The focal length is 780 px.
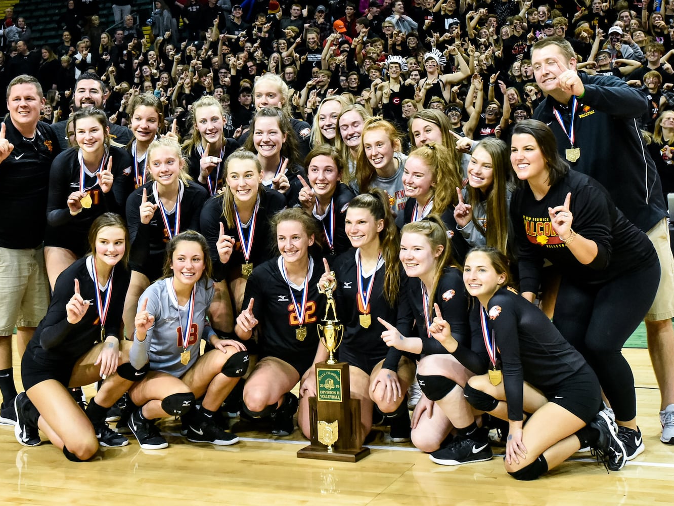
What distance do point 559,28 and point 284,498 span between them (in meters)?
8.03

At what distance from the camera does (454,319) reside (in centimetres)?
364

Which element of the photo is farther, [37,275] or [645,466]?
[37,275]

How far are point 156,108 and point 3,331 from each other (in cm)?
156

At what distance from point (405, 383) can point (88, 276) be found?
5.37 ft

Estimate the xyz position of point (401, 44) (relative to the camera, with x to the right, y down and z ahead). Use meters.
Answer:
(0.86, -2.80, 10.58)

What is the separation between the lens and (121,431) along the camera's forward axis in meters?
4.18

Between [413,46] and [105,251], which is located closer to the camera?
[105,251]

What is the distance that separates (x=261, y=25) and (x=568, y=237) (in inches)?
406

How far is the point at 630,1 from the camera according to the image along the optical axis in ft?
34.0

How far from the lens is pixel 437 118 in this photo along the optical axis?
4.26 m

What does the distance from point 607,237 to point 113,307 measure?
7.68ft

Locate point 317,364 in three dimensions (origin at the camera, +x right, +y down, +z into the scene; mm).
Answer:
(-89, 504, 3546)

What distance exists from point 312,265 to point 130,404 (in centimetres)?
119

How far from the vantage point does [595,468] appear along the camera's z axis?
341 centimetres

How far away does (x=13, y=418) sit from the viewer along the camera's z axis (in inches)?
173

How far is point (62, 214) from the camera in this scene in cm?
416

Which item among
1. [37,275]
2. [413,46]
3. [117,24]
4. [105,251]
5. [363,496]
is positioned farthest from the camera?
[117,24]

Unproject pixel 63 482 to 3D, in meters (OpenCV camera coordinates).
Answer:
(-1.18, 0.99, 3.37)

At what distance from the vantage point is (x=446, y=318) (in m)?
3.65

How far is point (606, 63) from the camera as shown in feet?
29.1

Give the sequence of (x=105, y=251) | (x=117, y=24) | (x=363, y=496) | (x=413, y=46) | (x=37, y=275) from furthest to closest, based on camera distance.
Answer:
(x=117, y=24) → (x=413, y=46) → (x=37, y=275) → (x=105, y=251) → (x=363, y=496)

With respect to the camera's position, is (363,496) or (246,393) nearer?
(363,496)
